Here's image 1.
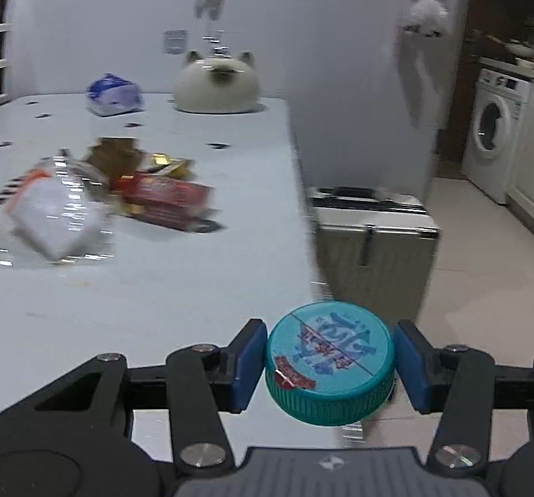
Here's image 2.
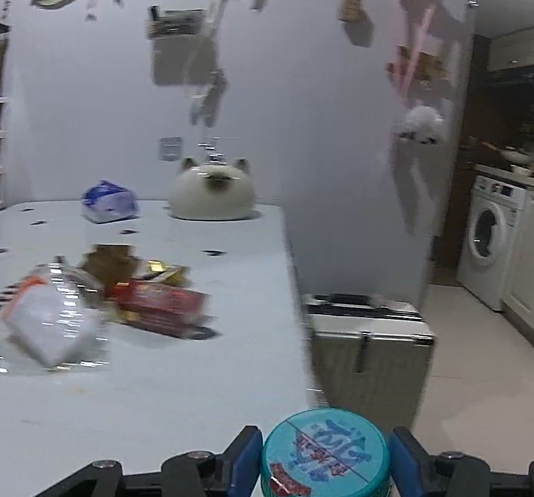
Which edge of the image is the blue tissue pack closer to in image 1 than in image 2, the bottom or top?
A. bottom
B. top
B. top
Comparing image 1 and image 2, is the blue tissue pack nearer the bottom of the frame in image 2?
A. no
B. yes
B. yes
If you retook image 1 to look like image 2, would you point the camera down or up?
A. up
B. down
A. up
